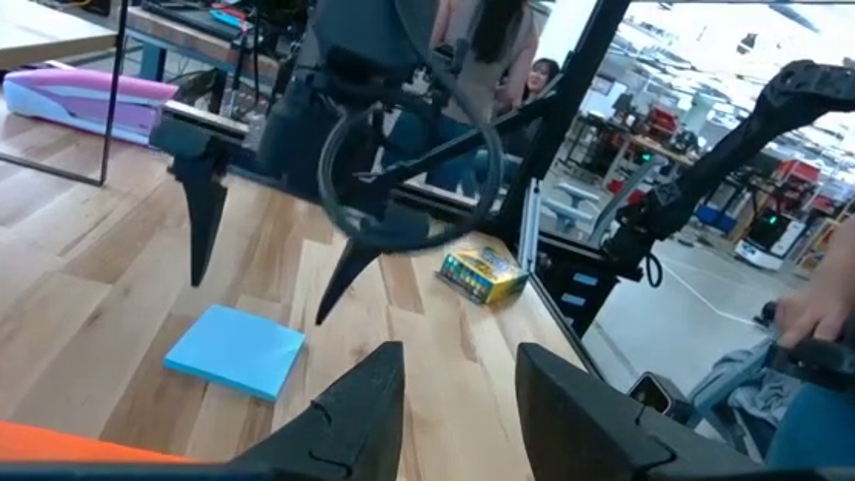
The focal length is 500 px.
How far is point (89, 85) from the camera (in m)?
0.581
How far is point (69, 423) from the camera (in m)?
0.267
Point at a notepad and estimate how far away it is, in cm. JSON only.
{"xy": [237, 351], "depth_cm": 35.6}
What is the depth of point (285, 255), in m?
0.517
